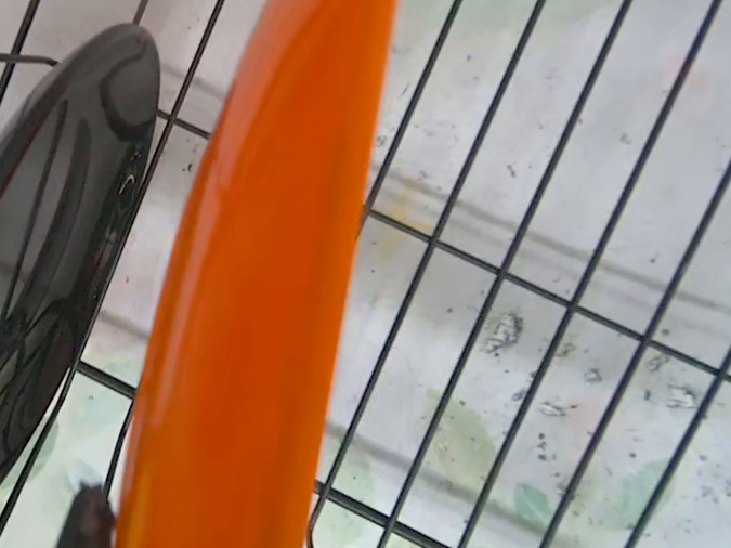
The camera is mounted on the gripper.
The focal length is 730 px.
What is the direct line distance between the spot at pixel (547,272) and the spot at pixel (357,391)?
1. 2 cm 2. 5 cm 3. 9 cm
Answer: 3
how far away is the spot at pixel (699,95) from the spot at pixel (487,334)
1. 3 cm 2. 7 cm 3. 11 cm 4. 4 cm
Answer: 3
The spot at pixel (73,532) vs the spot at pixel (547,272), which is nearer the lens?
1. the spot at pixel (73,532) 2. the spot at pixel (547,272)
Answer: 1
